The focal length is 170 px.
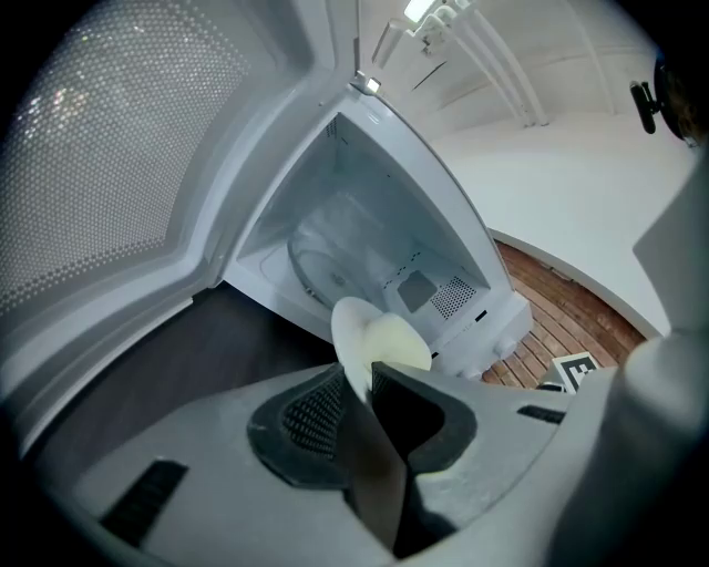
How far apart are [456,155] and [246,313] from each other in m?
2.40

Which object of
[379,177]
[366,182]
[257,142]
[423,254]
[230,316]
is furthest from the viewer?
[423,254]

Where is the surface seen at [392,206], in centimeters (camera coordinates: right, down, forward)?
(8.0, -16.1, 33.9)

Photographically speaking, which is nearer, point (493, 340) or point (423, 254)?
point (493, 340)

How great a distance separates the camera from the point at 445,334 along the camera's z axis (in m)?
0.23

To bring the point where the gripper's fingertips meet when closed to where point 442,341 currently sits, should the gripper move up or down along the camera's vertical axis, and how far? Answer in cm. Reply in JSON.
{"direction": "down", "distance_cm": 4.3}

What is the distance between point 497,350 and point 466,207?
225mm

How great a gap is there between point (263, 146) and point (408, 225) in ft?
1.09

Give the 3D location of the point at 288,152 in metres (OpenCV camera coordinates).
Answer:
(-0.054, -0.104, 0.110)

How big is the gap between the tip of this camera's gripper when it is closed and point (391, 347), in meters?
0.04

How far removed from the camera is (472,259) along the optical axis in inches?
7.18

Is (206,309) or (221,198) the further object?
(206,309)

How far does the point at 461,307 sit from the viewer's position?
0.757ft

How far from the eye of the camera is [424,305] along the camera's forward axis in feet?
0.97

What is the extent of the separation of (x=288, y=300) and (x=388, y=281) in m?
0.31

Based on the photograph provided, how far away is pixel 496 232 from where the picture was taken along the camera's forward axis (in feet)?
2.55

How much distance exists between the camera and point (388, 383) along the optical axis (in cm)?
8.7

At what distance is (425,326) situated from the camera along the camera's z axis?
0.27 meters

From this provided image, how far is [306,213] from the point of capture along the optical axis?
373mm

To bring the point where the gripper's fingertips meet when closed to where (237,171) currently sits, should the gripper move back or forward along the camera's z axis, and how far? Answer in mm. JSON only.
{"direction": "back", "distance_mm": 28}

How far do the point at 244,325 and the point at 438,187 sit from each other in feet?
0.79

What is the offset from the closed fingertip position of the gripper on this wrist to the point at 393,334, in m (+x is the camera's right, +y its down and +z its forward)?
(0.027, -0.005, 0.035)

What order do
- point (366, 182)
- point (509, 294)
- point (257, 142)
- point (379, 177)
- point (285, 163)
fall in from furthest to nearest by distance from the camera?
point (366, 182) > point (379, 177) > point (509, 294) > point (285, 163) > point (257, 142)

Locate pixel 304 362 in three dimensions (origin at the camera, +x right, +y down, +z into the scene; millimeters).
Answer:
(-59, 95, 178)

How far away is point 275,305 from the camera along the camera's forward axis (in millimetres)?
184

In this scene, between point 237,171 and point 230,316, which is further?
point 230,316

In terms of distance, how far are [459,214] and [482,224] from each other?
3.6 centimetres
